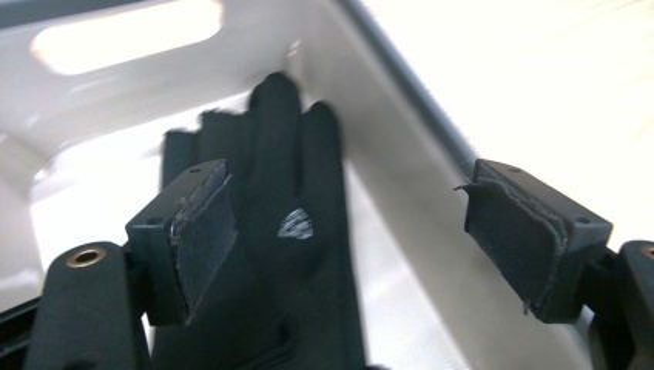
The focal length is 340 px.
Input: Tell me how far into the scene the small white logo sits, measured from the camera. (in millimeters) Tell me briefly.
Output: 207 mm.
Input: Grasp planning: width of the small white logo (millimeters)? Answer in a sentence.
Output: I'd put it at 17 mm.
